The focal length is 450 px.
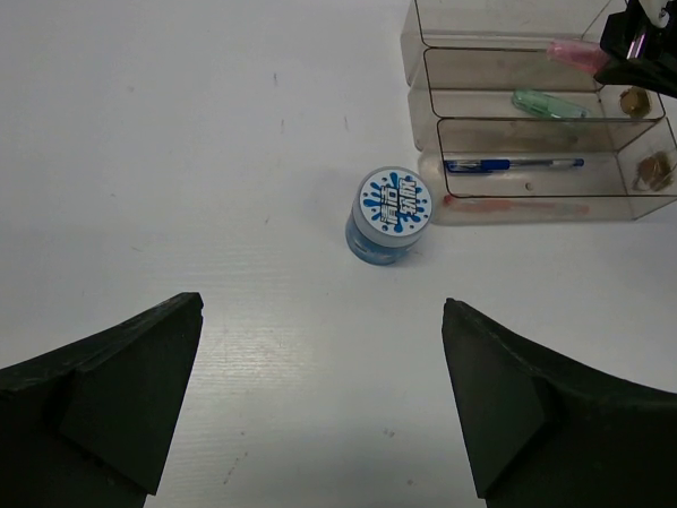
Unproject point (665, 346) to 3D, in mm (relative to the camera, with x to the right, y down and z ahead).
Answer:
(306, 87, 412)

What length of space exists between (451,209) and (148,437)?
334 mm

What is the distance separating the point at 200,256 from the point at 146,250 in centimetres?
4.7

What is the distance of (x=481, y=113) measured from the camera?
47.1 cm

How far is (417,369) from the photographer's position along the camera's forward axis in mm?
381

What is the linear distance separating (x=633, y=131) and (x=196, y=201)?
1.405 ft

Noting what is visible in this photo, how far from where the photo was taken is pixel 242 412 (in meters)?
0.355

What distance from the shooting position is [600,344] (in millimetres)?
406

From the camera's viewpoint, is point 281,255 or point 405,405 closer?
point 405,405

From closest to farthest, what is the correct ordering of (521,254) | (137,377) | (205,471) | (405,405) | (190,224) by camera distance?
(137,377)
(205,471)
(405,405)
(190,224)
(521,254)

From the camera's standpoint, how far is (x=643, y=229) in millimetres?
450

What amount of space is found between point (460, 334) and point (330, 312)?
0.267 meters

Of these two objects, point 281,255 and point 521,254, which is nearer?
point 281,255

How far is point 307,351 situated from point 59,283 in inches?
8.53

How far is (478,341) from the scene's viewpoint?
11.1 centimetres

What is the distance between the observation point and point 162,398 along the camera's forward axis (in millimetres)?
118

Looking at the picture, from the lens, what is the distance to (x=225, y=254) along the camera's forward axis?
0.394m

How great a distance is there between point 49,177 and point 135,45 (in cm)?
16.2

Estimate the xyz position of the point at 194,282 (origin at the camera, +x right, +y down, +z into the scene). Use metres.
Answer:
(-0.125, 0.025, 0.383)

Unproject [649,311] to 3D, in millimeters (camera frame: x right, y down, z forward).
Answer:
(298, 55, 422)

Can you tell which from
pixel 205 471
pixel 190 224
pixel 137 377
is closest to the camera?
pixel 137 377

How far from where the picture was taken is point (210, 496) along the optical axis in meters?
0.334
